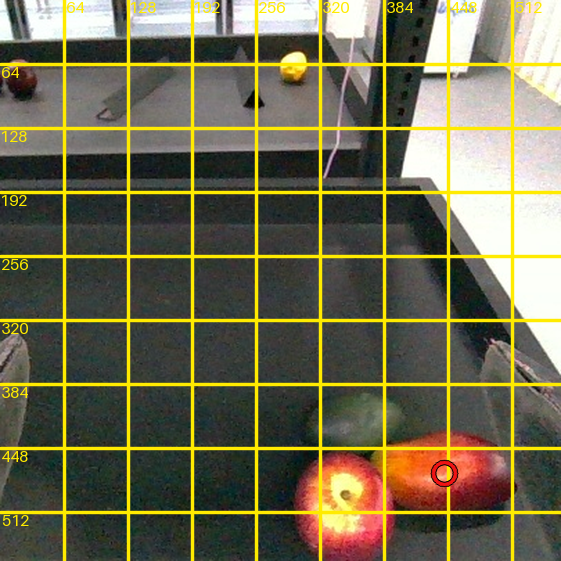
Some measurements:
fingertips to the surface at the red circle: 44.2 cm
